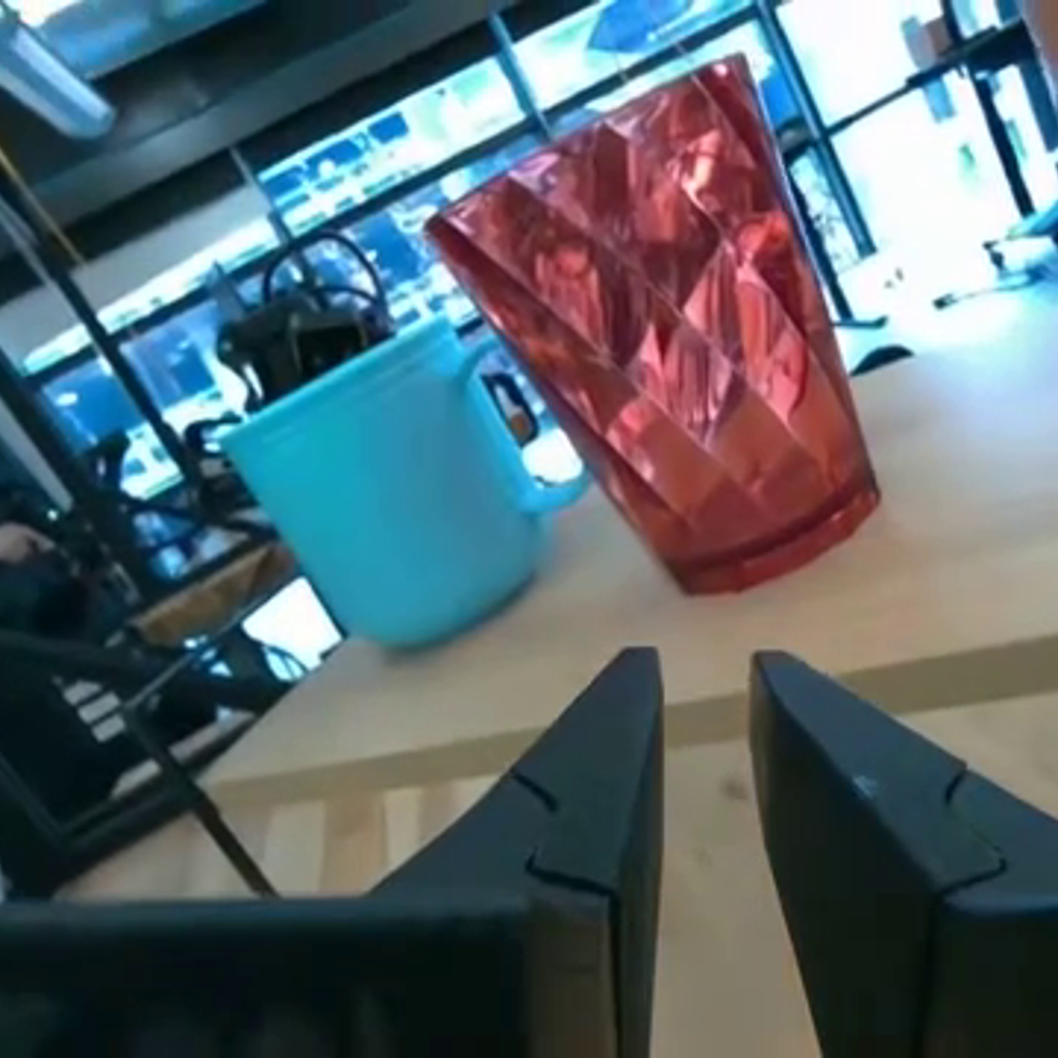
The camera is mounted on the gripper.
Input: Estimate the distance that separates the object located at 545,492 and the faceted translucent red tumbler located at 686,324. Use mm. A rough figure will do. Digits only.
Output: 116
Input: Longest side of the faceted translucent red tumbler located at 686,324 — how long? Use mm. A rough figure will do. Digits only.
Output: 111
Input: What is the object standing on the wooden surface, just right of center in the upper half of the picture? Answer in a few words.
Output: A red faceted tumbler.
Input: Am I right that the faceted translucent red tumbler located at 686,324 is wider than 200 mm? Yes or no?
Output: no
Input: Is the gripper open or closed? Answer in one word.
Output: Open
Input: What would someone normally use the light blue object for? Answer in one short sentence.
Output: It is normally used for drinking hot beverages such as coffee or tea.
